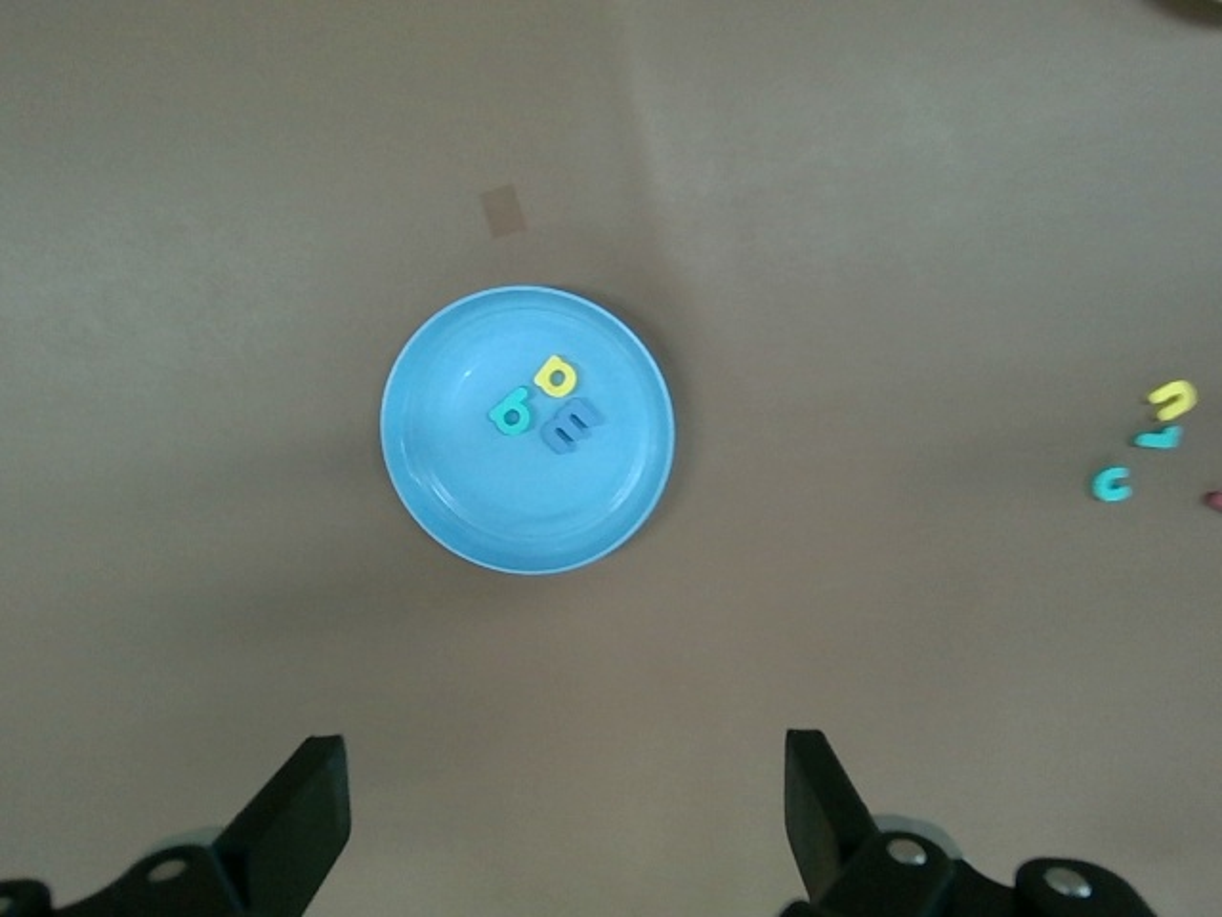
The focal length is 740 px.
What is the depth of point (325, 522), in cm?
54.0
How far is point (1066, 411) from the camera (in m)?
0.513
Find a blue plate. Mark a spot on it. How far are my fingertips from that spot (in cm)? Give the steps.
Where the fingertips would meet: at (570, 746), depth ≈ 16.4 cm
Blue plate: at (527, 419), depth ≈ 51.0 cm
Ahead = object depth - fingertip depth = 51.0 - 16.4 = 34.6 cm
Right of the fingertips ≈ -5.1 cm
Down from the fingertips ≈ -9.5 cm
Distance = √(ahead² + right² + down²) = √(34.6² + (-5.1)² + (-9.5)²) = 36.2 cm
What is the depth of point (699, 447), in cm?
52.3
